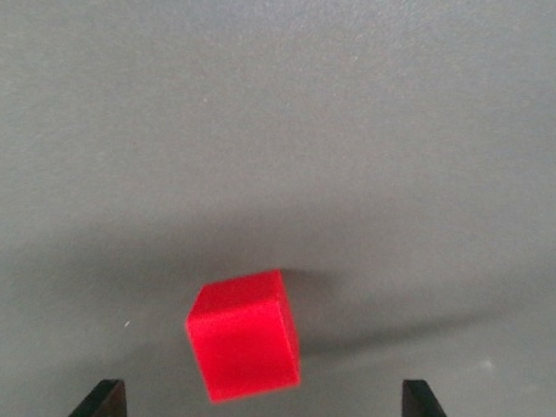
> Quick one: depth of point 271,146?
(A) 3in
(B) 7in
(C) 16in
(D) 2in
(B) 7in
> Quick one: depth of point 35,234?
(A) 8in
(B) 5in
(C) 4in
(A) 8in
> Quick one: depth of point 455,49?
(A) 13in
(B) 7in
(B) 7in
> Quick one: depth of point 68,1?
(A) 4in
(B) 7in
(B) 7in
